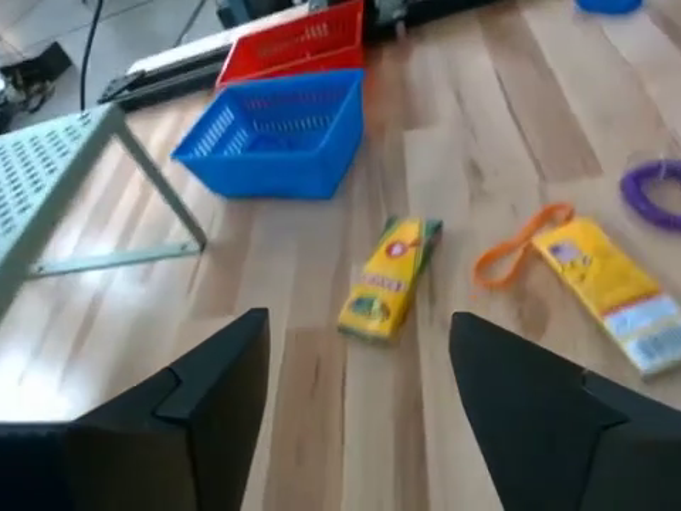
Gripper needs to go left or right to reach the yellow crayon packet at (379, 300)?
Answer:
right
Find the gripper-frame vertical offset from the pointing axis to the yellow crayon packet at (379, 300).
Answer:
down 67 mm
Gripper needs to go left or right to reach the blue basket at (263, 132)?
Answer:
left
